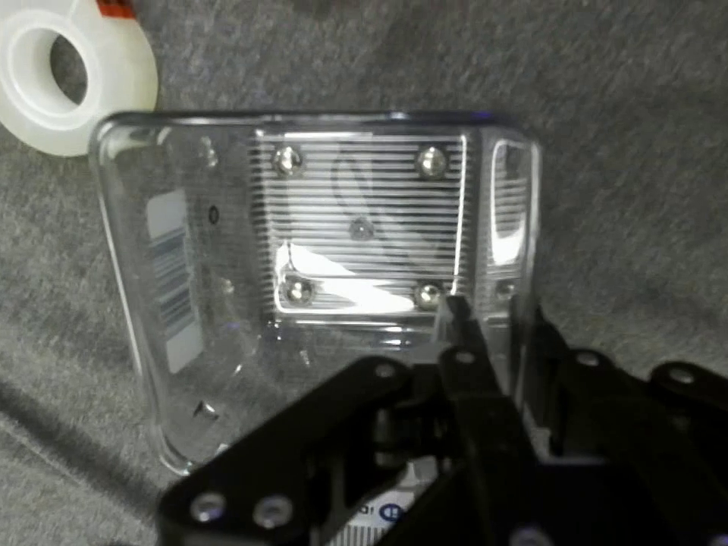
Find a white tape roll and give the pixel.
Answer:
[121, 75]

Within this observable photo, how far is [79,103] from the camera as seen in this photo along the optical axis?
0.205 m

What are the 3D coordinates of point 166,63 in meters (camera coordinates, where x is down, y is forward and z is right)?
(-0.072, 0.195, -0.067)

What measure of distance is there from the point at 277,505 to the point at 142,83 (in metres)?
0.163

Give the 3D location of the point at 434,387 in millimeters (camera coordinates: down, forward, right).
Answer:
(25, 121, 16)

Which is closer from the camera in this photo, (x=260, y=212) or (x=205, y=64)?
(x=205, y=64)

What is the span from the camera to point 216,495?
0.085 m

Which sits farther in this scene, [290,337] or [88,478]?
[88,478]

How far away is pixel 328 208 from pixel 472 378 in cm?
11.3

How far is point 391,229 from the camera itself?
0.214 meters

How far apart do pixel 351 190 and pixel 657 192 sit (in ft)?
0.357

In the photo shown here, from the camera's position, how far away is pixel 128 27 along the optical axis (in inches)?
7.51

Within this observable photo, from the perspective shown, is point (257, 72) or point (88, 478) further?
point (88, 478)

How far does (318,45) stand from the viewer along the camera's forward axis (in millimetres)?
186

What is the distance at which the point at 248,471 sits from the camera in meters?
0.090

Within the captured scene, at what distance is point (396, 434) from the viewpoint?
0.394 feet

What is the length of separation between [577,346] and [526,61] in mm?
109

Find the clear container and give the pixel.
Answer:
(359, 213)

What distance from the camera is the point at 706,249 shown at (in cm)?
19.3
